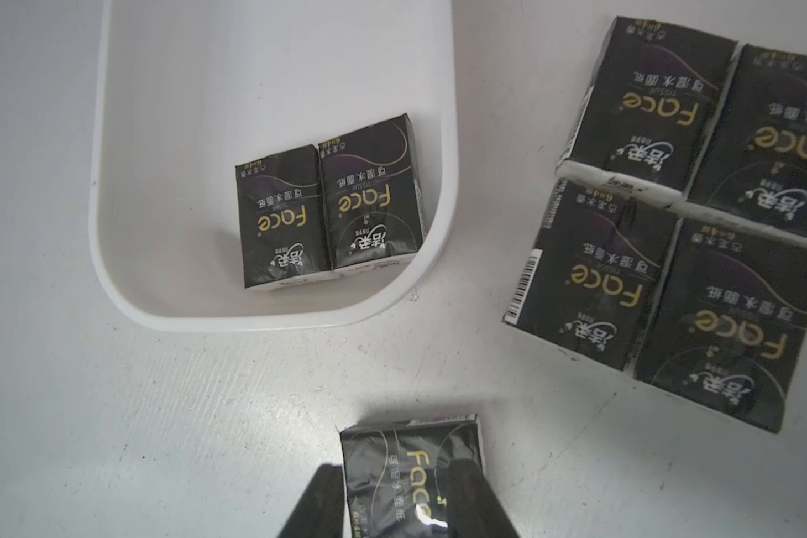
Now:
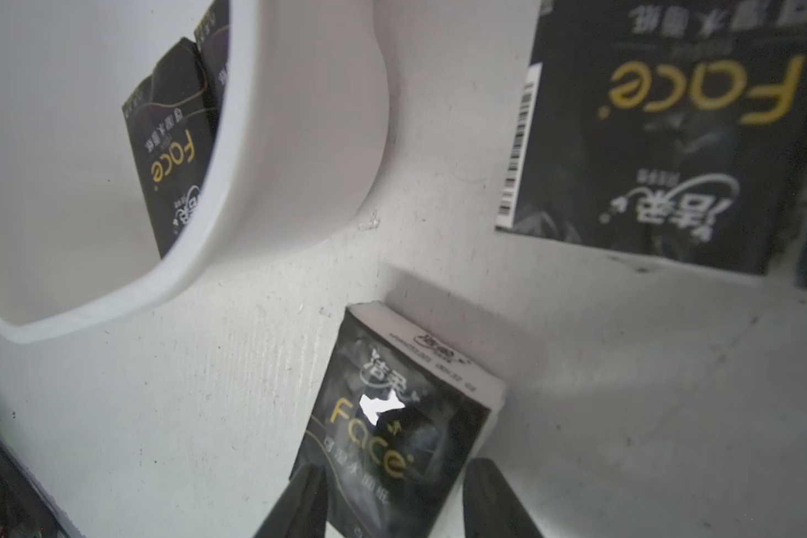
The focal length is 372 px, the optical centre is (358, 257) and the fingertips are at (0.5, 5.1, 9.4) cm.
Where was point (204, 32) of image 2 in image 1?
[331, 149]
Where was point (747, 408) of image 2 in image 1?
[608, 439]
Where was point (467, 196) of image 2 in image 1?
[479, 296]
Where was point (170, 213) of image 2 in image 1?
[269, 256]
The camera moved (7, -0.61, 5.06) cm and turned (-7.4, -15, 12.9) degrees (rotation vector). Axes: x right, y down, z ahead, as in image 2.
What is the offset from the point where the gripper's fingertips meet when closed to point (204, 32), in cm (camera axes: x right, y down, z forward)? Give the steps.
Same point in image 1: (331, 149)
Lens distortion: small
Without the rotation = (331, 149) rotated by (7.4, 15, -12.9) degrees = (399, 92)
Shift in x = 399 − 204 = 195 px
Pixels from centre = 399 − 358 = 41 px
Depth = (focal length × move right − pixels from centre × move ahead) / shift = (372 × 7 − 41 × 5.06) / 195 = (2604 − 207.46) / 195 = 2396.54 / 195 = 12.3 cm
Right of the camera ≈ -5.1 cm
Down from the camera ≈ -7.0 cm
Offset = (right, down, depth) − fingertips = (-5.1, -7.0, 12.3) − (0.5, 5.1, 9.4) = (-5.6, -12.1, 2.9) cm
Is that point where the fingertips would close? no
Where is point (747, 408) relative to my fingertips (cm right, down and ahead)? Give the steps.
Same point in image 1: (608, 439)
Lens distortion: small, but non-square pixels can throw off triangulation
Depth ≈ 7.9 cm
Right of the camera ≈ 8.3 cm
Down from the camera ≈ 3.0 cm
Offset = (right, down, depth) − fingertips = (8.3, 3.0, 7.9) − (0.5, 5.1, 9.4) = (7.8, -2.1, -1.5) cm
Is that point where the fingertips would close? no
